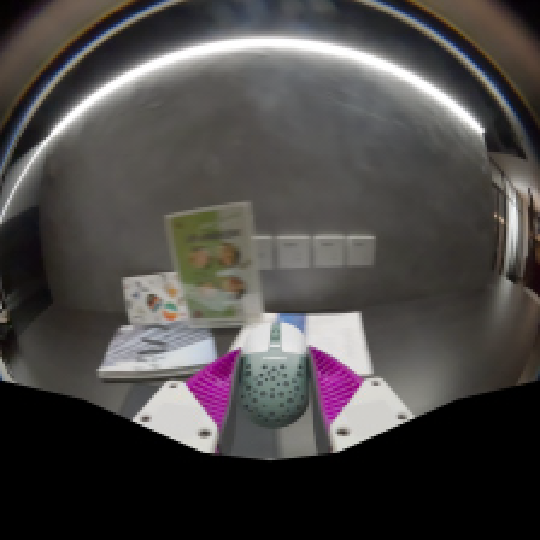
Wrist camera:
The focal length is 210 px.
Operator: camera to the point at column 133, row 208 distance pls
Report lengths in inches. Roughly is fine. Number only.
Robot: 20
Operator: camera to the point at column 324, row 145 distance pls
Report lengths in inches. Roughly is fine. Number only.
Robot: 19
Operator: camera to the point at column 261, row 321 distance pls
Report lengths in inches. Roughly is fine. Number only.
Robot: 21
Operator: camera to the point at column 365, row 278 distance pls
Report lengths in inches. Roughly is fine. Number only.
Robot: 24
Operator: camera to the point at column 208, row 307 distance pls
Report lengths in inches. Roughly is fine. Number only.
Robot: 21
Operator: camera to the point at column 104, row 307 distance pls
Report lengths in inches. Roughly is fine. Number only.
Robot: 24
